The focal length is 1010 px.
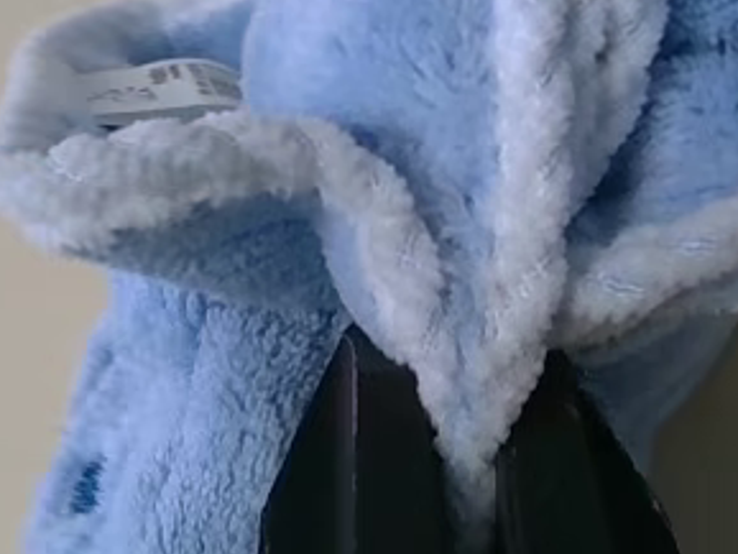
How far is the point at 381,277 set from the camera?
0.329 feet

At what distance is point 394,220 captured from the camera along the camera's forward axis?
0.101 meters

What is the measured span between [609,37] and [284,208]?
3.8 centimetres

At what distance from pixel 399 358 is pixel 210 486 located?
0.032m

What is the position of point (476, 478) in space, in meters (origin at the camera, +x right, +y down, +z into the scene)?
(0.010, 0.019, 0.095)

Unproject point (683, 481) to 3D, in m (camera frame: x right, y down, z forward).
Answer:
(0.050, 0.032, 0.160)

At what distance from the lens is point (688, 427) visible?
0.162m

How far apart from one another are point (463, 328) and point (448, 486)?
0.050 ft

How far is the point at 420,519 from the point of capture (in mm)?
85

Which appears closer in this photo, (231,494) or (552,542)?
(552,542)

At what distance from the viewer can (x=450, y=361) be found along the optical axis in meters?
0.098

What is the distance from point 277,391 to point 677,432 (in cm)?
7.7

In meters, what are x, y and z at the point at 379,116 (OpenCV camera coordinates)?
(0.001, -0.018, 0.110)

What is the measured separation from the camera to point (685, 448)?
0.161m

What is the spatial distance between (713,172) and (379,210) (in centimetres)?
3.4

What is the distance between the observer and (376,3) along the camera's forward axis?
0.369 feet

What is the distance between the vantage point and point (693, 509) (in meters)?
0.158

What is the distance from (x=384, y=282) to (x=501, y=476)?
0.022 meters

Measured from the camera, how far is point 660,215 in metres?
0.102
